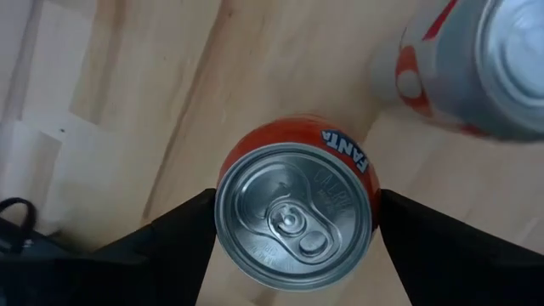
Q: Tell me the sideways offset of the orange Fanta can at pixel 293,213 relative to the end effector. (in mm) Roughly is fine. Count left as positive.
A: 3
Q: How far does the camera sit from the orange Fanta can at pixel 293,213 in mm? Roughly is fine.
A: 93
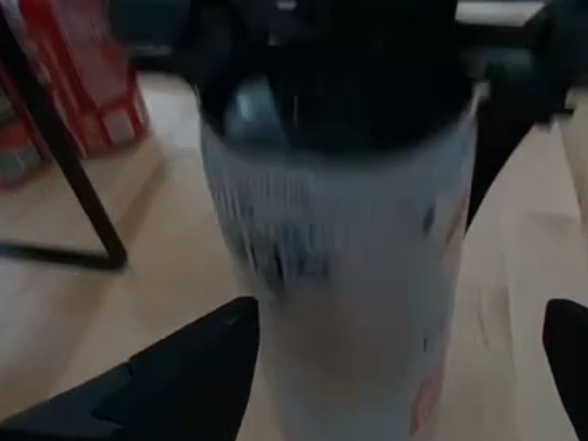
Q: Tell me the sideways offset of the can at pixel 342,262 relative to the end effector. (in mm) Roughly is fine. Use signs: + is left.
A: 14
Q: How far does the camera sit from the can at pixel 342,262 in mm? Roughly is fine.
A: 106
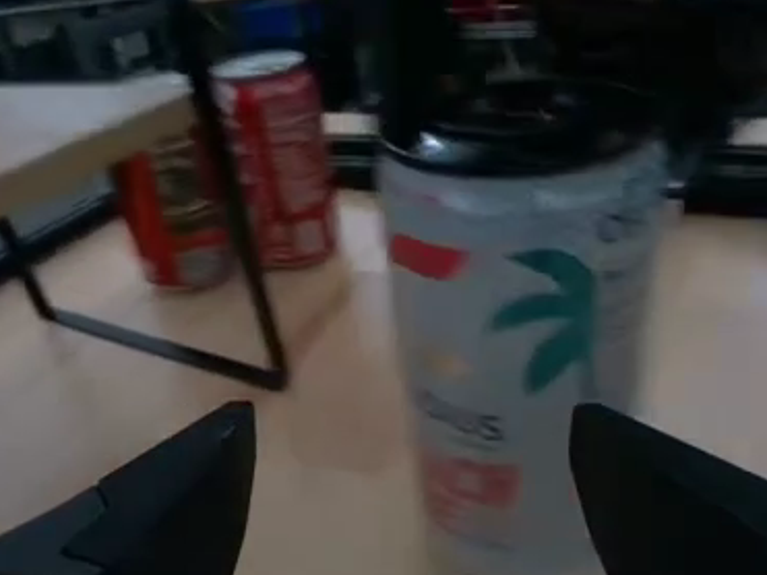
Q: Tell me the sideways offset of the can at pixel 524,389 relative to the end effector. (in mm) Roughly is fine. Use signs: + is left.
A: -25
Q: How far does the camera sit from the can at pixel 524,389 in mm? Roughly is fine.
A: 142
